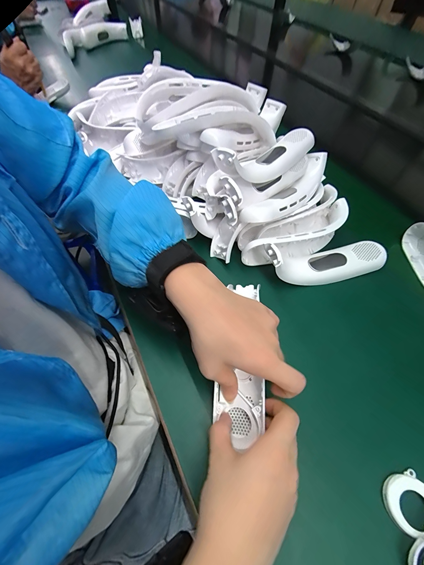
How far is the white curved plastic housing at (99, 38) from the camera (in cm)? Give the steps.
Edges: (64, 46), (126, 24)
Actual size ≈ 24.5 cm
Size in pixels = sqrt((126 - 64)^2 + (46 - 24)^2) = 66 px
Focal length ≈ 250 px
Distance = focal length * actual size / size in pixels = 250 * 24.5 / 66 = 92.8 cm
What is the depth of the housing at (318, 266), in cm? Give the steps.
Edges: (272, 262), (387, 258)
Actual size ≈ 16.7 cm
Size in pixels = sqrt((387 - 272)^2 + (262 - 258)^2) = 115 px
Distance = focal length * actual size / size in pixels = 250 * 16.7 / 115 = 36.3 cm
